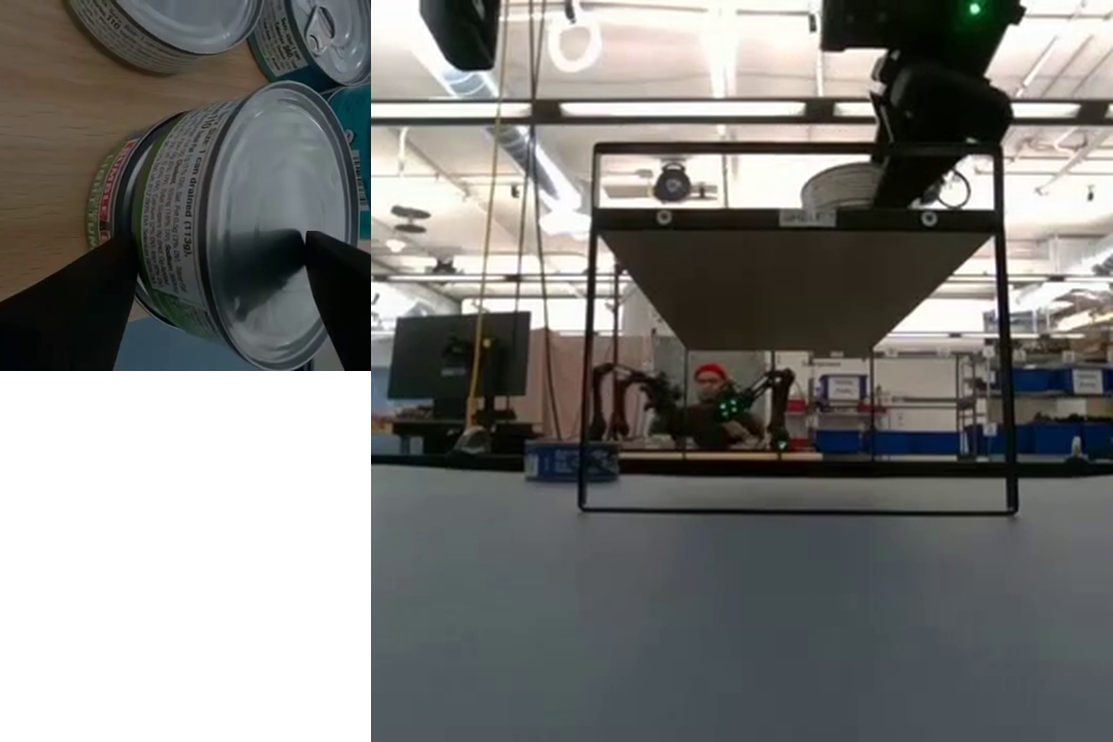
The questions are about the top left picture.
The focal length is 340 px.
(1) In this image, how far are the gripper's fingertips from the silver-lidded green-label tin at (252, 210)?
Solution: 0.021 m
